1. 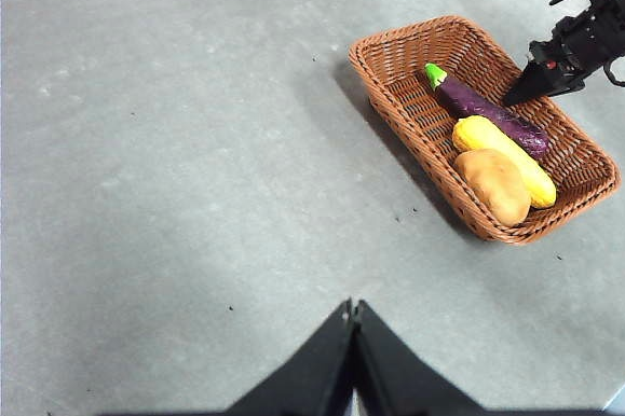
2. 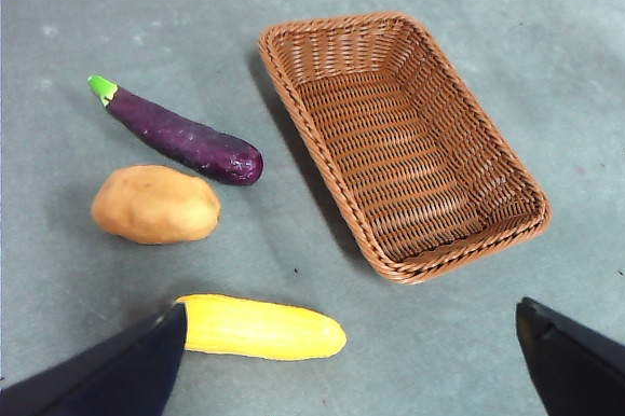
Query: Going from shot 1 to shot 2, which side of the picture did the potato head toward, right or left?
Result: Left
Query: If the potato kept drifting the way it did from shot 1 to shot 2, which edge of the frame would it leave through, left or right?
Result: Left
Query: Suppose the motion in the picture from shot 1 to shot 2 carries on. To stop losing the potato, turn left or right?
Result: Left
